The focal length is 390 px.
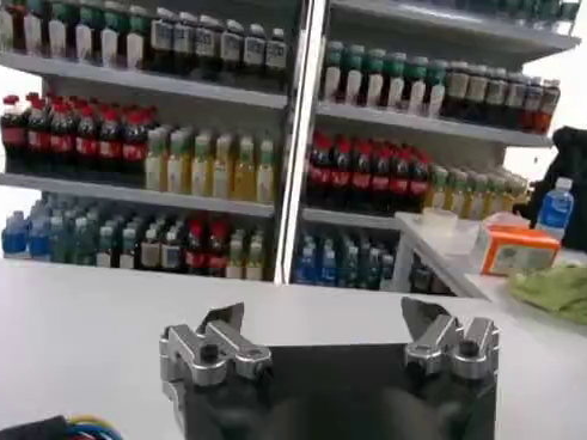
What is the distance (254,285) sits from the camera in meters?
0.590

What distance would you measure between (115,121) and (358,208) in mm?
837

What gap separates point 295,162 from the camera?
45.30 inches

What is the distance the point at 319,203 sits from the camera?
53.08 inches

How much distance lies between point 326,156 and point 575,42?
94.7cm

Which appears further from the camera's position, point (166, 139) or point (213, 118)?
point (213, 118)

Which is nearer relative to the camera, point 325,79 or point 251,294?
point 251,294

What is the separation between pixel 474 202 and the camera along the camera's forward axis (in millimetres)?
1379

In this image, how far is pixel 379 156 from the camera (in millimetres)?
1340

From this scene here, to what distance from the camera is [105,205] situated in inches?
58.41

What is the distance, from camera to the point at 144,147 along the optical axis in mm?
1271

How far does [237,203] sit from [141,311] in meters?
0.828

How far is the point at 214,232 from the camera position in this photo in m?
1.356

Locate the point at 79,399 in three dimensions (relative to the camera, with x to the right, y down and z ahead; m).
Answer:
(-0.184, 0.155, 0.341)

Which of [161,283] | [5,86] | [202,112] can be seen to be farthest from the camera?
[5,86]

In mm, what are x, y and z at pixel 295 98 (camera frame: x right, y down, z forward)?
(8, -336, 1091)

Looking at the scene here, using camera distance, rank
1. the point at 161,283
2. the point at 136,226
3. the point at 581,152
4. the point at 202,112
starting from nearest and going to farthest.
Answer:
the point at 161,283
the point at 581,152
the point at 136,226
the point at 202,112

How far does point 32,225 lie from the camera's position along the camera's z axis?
1.306 meters

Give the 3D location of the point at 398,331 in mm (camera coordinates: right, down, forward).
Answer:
(143, 151, 519)

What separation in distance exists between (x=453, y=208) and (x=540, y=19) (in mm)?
701

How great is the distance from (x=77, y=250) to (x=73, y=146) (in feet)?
1.111

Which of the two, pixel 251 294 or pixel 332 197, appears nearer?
pixel 251 294

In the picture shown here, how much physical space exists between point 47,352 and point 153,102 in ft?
4.275
